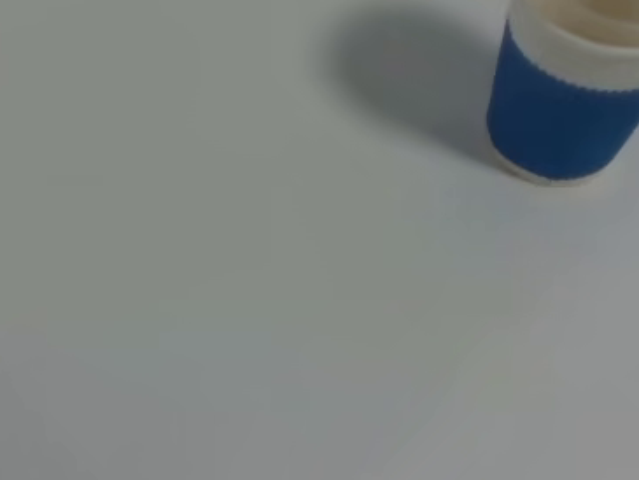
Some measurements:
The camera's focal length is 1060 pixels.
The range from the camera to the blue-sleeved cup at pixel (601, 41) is 0.35 metres.
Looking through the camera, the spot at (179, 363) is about 0.37 metres away.
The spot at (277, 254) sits 0.40 metres from the camera.
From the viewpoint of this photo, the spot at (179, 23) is 0.47 metres away.
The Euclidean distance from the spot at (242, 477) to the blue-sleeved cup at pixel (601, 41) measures 0.18 metres.
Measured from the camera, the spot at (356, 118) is 0.45 metres away.
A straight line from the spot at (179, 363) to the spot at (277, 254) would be 0.06 metres long.
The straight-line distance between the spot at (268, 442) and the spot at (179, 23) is 0.21 metres.
